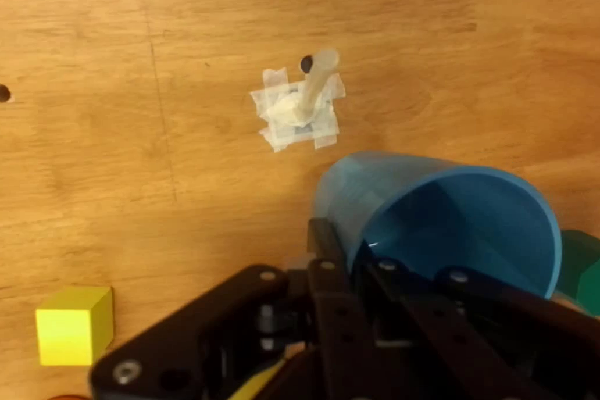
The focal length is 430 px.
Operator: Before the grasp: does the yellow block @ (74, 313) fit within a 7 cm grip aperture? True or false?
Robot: True
